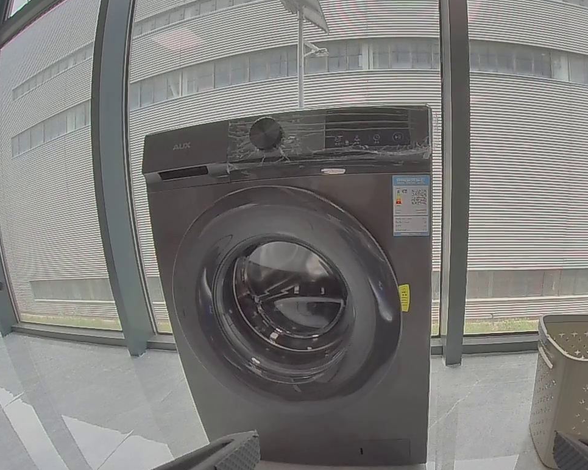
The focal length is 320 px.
The camera sees pixel x=142, y=217 at a depth of 154cm.
The z-distance from the camera to pixel x=395, y=22 is 107cm.
The distance between the lens and pixel x=582, y=180 is 89cm.
As for pixel x=558, y=99 and pixel x=117, y=315, the farther away is pixel x=117, y=315.
Measured point to point, pixel x=359, y=383 and pixel x=228, y=376 are 30cm apart.
The estimated depth of pixel x=228, y=376 from the camera is 71cm.
Pixel x=359, y=383 has a depth from the camera of 62cm.
The 3D distance between pixel x=558, y=99 and pixel x=395, y=22 comes to 69cm.
